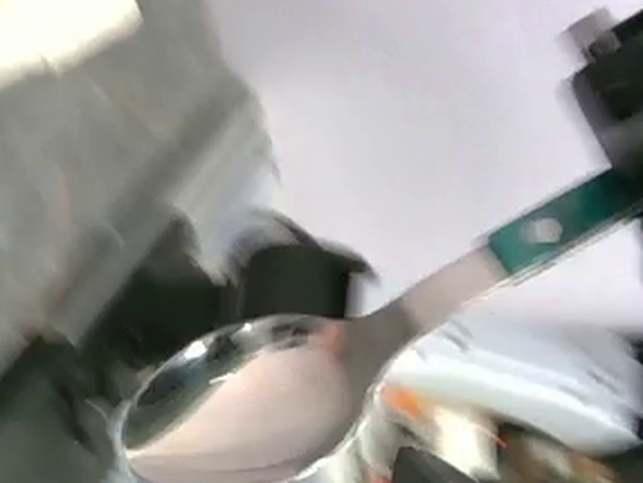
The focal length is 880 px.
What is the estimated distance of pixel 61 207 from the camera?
508 millimetres

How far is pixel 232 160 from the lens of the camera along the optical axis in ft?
2.502

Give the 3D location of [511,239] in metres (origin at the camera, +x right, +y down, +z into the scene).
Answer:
(0.044, 0.000, 0.220)

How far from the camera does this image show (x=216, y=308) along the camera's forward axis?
55.4 cm

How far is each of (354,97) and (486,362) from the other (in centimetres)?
33.2

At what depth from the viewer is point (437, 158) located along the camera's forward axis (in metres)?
0.820

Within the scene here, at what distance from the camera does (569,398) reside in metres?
0.547

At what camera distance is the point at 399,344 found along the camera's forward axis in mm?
211

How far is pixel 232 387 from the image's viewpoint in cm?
19.5

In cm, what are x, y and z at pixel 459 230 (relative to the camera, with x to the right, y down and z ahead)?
(12.6, -0.8, 86.2)

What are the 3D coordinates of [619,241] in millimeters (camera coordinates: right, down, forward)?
(252, 3, 812)

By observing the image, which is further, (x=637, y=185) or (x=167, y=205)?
(x=167, y=205)

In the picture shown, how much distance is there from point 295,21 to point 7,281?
0.396 metres

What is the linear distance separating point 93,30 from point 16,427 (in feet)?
0.747

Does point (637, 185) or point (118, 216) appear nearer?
point (637, 185)

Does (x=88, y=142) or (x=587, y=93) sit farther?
(x=88, y=142)

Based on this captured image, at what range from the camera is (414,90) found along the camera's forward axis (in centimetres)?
78.6

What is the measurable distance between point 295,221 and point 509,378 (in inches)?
14.85

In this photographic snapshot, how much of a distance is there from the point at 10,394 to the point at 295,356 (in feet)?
0.969

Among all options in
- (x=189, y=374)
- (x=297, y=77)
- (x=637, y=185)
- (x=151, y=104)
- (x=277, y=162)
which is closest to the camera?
(x=189, y=374)

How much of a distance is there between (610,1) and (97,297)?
1.473 ft

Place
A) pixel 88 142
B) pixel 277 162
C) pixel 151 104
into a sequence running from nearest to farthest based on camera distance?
1. pixel 88 142
2. pixel 151 104
3. pixel 277 162

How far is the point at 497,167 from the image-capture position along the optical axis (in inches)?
32.17
